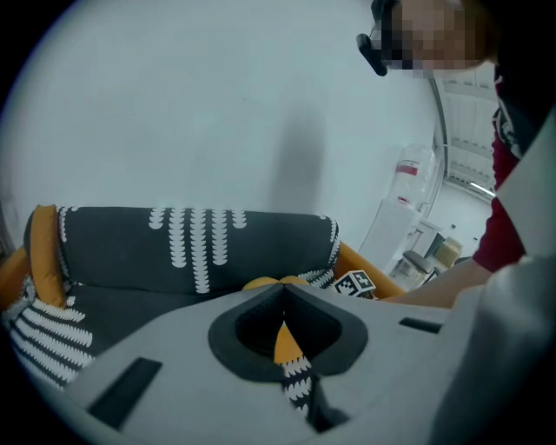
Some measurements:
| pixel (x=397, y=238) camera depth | 743 millimeters |
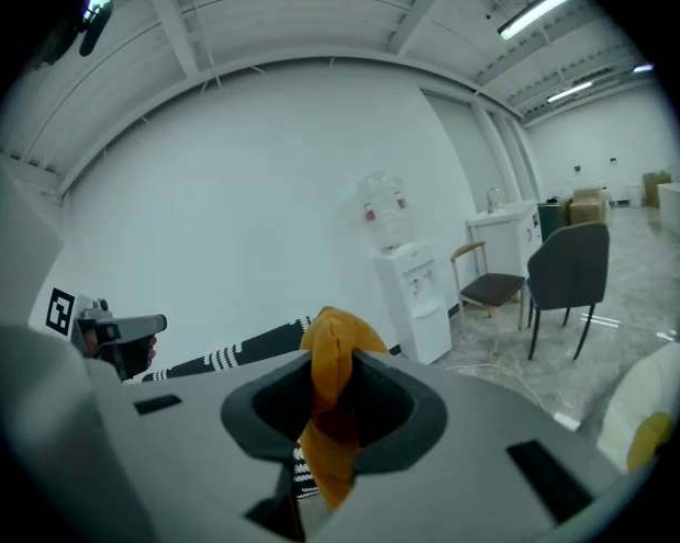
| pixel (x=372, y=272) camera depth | 1112 millimeters |
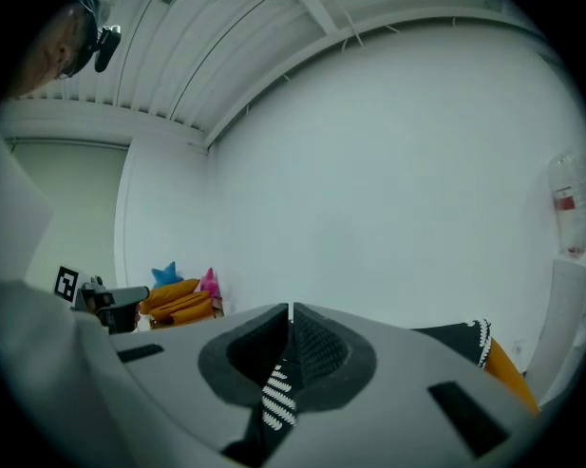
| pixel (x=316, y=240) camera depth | 846 millimeters |
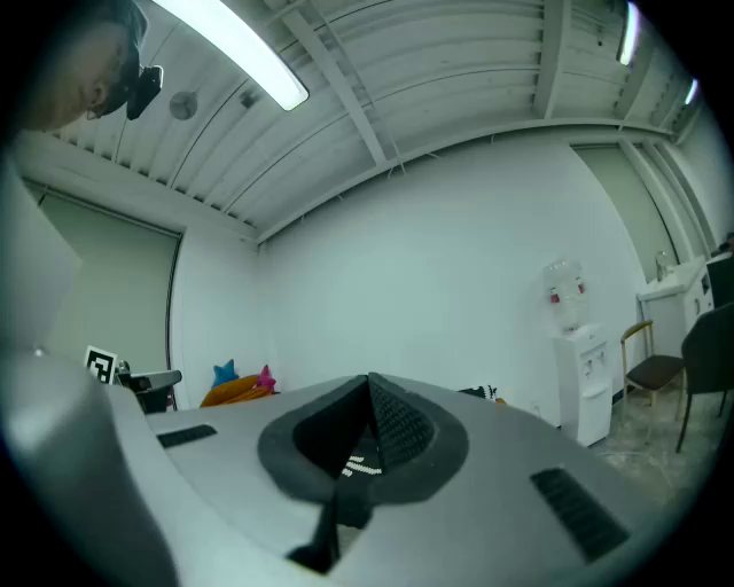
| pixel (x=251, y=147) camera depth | 1077 millimeters |
